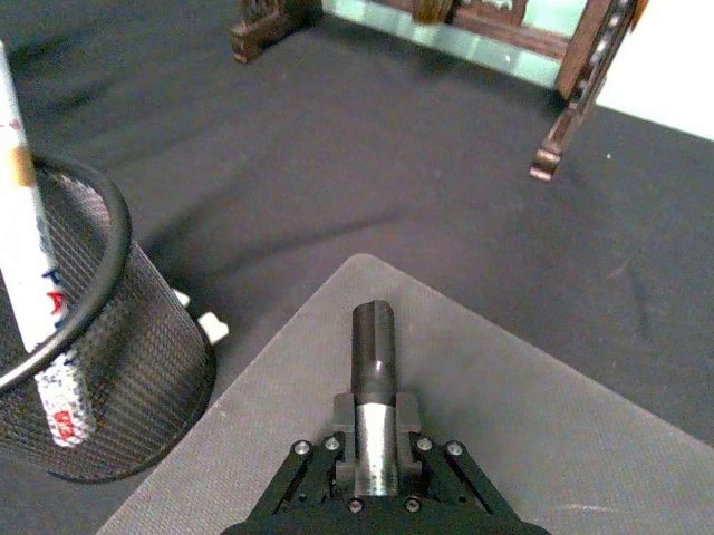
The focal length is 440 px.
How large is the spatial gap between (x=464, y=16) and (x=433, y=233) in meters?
0.14

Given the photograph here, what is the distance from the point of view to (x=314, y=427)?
0.604 feet

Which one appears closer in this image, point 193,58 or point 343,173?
point 343,173

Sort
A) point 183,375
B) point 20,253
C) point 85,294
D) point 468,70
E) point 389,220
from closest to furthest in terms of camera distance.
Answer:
1. point 85,294
2. point 20,253
3. point 183,375
4. point 389,220
5. point 468,70

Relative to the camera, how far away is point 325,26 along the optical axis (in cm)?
38.9

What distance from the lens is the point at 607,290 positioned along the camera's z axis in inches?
8.79

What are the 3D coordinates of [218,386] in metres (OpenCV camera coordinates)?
(-0.062, 0.054, 0.199)

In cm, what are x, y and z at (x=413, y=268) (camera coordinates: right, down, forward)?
(3.1, 0.0, 23.5)

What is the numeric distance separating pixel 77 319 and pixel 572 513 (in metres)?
0.18

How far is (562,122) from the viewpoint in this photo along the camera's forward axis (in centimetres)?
25.8

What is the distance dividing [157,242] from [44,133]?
0.489 ft

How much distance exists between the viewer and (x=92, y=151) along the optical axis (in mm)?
298

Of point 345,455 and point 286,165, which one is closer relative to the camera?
point 345,455

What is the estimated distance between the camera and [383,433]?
0.487ft

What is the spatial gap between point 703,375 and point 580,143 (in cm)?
16.1

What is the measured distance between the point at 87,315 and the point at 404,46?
34.2 centimetres

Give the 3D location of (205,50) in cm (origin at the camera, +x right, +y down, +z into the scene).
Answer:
(-12.5, -18.4, 36.8)

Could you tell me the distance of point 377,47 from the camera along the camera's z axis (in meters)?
0.36

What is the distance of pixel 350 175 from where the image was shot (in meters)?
0.28

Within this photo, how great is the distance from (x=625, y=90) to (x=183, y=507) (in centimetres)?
35.6

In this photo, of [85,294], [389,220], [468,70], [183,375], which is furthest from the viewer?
[468,70]

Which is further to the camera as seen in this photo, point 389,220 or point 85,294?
point 389,220

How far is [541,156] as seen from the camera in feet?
0.86
